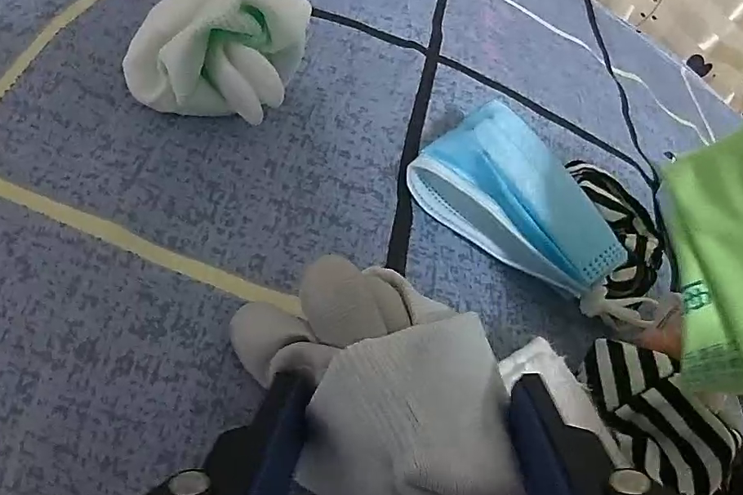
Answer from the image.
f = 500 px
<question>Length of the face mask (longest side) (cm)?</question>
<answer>The maximum extent of the face mask is roughly 8.5 cm.</answer>
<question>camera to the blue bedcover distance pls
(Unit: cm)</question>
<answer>From the viewpoint of this photo, the blue bedcover is 11.1 cm away.</answer>
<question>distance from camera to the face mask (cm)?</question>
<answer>From where the picture was taken, the face mask is about 18.4 cm away.</answer>
